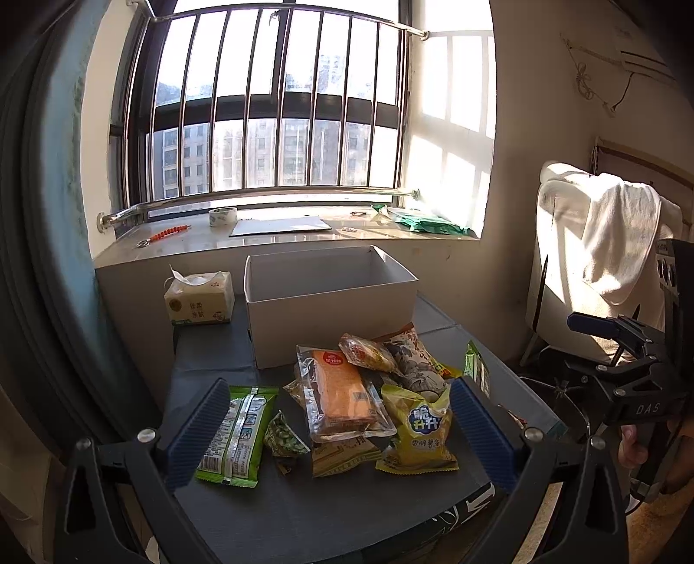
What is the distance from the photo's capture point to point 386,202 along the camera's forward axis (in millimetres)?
1260

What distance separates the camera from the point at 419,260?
2.481 feet

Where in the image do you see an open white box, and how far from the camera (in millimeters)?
(330,300), 388 millimeters

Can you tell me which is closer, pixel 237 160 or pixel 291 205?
pixel 237 160

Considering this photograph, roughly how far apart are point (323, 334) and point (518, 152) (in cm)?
91.1

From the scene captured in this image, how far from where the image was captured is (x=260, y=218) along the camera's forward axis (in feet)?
2.772

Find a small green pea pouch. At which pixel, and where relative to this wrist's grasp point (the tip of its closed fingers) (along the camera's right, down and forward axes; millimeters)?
(284,438), offset (-61, 113, 123)

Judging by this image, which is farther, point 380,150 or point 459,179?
point 380,150

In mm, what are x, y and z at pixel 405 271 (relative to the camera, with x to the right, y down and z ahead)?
(118, -54, 486)

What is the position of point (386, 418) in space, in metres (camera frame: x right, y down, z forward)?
(0.047, 0.124, 0.260)

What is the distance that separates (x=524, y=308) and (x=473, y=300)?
424 mm

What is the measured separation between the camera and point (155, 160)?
0.750 m

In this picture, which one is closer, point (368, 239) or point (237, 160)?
point (368, 239)

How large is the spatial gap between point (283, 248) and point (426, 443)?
1.680ft

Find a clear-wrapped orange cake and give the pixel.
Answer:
(343, 397)

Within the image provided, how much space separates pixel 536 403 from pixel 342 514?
35.1 centimetres

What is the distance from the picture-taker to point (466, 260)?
82.2 cm

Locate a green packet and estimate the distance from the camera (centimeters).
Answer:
(237, 436), 26.0 centimeters

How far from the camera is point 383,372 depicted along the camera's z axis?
1.107 ft

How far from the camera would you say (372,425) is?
24.7cm

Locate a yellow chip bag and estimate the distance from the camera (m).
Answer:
(419, 430), 0.255 m

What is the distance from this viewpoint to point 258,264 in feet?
1.716

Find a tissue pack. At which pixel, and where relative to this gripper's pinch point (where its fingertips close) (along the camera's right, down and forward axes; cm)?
(198, 299), offset (-27.5, -3.8, 33.1)
